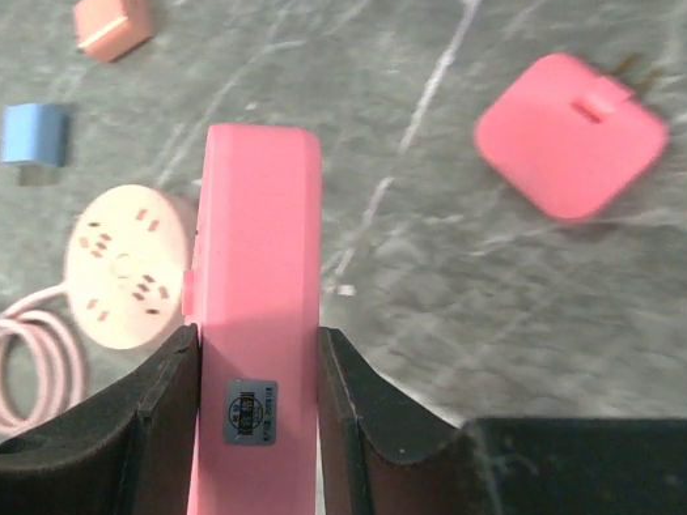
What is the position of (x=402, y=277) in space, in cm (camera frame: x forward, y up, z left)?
(29.3, -1.0, -2.9)

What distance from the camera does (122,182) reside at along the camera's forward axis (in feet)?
1.242

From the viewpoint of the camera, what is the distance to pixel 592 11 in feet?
0.888

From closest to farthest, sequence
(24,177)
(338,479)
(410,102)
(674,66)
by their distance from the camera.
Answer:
(338,479)
(674,66)
(410,102)
(24,177)

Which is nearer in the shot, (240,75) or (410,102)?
(410,102)

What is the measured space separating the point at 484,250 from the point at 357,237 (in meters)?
0.066

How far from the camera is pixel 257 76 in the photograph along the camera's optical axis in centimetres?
34.2

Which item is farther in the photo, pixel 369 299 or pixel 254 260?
pixel 369 299

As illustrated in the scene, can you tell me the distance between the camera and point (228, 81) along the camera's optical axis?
0.350 metres

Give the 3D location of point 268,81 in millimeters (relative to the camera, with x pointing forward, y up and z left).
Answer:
(338, 105, 45)

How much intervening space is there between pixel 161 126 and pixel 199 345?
275 millimetres

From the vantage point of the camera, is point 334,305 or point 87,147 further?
point 87,147

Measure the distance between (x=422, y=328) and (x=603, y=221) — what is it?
3.70 inches

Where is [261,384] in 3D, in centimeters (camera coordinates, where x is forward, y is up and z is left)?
(12.9, -2.9, 1.9)

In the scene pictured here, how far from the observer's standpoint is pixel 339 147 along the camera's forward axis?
12.40 inches

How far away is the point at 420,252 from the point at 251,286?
0.556ft

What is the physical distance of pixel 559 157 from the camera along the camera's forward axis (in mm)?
253

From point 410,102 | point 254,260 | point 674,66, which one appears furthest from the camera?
point 410,102

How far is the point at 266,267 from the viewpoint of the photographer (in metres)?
0.133

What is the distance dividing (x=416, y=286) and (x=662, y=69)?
14.1cm

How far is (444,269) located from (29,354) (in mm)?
313

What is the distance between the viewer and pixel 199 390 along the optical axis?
12.9 centimetres

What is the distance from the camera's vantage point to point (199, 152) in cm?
35.4
